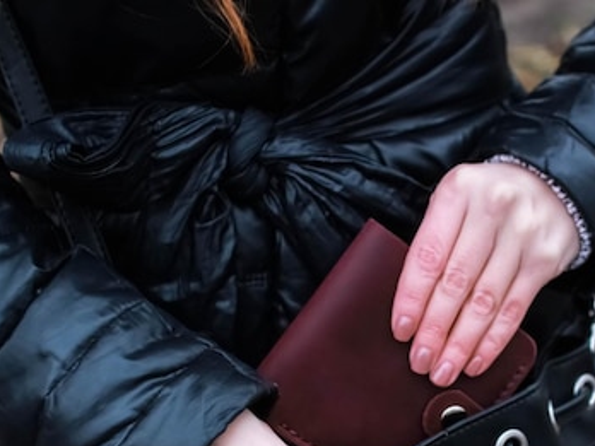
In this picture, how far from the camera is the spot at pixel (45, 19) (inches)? 37.9 in
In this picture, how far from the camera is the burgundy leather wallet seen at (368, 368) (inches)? 38.4 in
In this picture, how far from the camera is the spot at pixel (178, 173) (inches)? 39.1 in
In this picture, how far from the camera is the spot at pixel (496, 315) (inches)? 38.7 in
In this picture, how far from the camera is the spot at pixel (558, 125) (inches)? 40.3 in
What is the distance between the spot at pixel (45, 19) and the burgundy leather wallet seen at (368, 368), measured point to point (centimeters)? 22.5 cm
